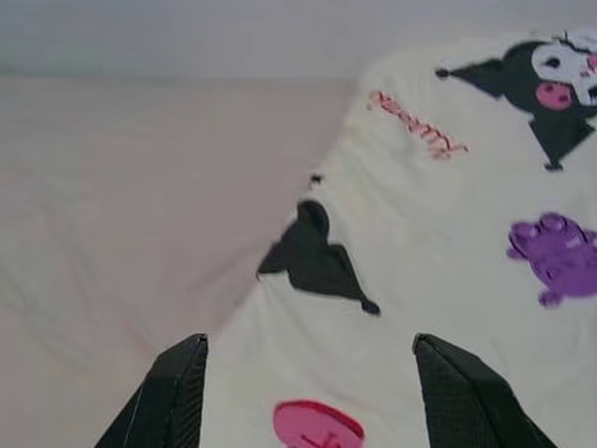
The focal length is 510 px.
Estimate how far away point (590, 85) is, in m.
0.59
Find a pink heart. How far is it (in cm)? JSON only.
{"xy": [317, 442], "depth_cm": 35.7}
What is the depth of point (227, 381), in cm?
39.9
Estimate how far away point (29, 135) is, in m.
0.89
